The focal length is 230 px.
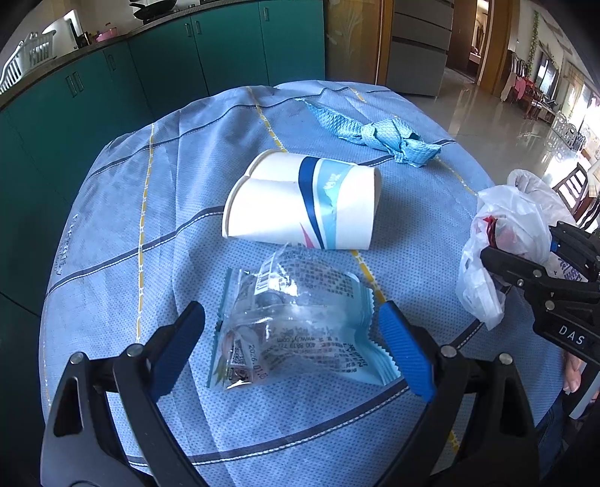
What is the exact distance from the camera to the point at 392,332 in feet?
0.306

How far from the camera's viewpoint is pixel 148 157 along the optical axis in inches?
9.25

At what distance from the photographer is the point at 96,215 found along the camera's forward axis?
0.192 metres

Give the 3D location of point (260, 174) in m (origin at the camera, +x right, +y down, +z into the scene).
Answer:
(-0.020, -0.043, 0.146)

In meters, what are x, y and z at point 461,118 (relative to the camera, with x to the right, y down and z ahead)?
(1.406, -1.015, 1.308)

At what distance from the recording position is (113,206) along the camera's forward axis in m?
0.196

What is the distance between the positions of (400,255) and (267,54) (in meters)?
1.599

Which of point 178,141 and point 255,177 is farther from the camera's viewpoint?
point 178,141

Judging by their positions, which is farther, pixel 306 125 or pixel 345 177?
pixel 306 125

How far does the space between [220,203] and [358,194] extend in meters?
0.107

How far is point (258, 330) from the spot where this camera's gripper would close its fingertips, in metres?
0.036

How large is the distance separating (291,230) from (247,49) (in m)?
1.564

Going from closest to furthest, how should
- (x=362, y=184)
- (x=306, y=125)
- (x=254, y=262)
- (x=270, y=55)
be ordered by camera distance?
(x=362, y=184) → (x=254, y=262) → (x=306, y=125) → (x=270, y=55)

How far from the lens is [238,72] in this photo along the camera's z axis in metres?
1.201

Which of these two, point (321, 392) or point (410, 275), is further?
point (410, 275)

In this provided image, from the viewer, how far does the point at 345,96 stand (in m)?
0.271

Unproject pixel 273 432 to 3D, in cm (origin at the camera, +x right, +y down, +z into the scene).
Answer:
(-0.9, 10.3, 9.2)

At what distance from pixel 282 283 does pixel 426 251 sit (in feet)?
0.361

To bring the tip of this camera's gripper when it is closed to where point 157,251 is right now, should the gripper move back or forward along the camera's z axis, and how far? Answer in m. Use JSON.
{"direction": "forward", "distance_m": 0.030}

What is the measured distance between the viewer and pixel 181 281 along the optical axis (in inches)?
5.57

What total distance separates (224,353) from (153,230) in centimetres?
13.0

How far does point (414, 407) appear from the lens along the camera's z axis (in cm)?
9.1

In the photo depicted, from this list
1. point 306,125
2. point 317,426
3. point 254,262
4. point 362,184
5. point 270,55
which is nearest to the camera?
point 317,426

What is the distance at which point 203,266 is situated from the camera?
150mm

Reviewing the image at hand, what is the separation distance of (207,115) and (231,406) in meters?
0.326

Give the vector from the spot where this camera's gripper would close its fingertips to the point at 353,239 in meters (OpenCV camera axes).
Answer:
(0.038, -0.036, 0.003)

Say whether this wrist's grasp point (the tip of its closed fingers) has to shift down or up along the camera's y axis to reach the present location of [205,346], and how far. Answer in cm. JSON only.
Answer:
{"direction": "down", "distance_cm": 2.8}
